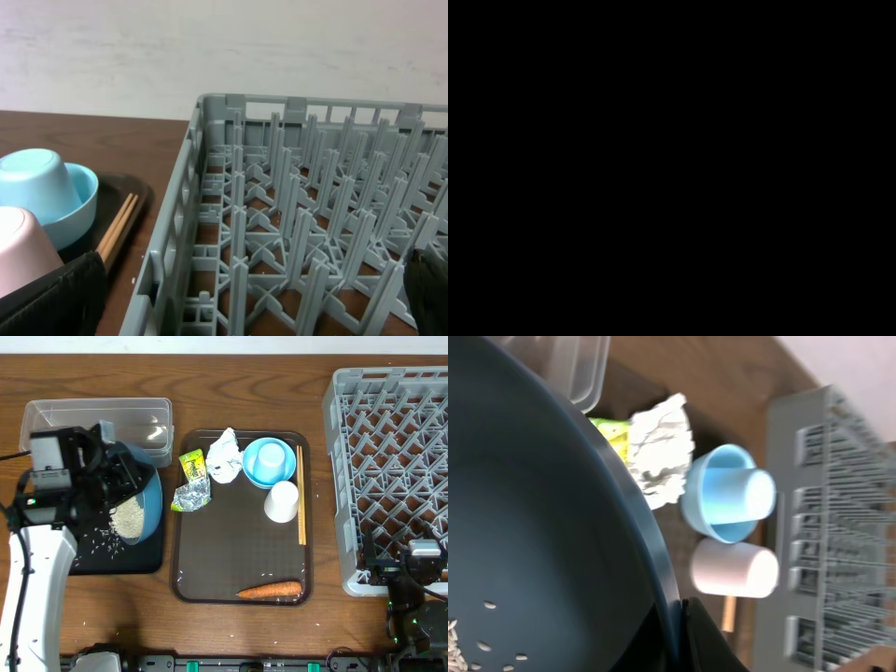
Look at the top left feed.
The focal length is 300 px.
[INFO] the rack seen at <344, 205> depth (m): 0.307
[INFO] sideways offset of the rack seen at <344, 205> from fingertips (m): 0.097 to the right
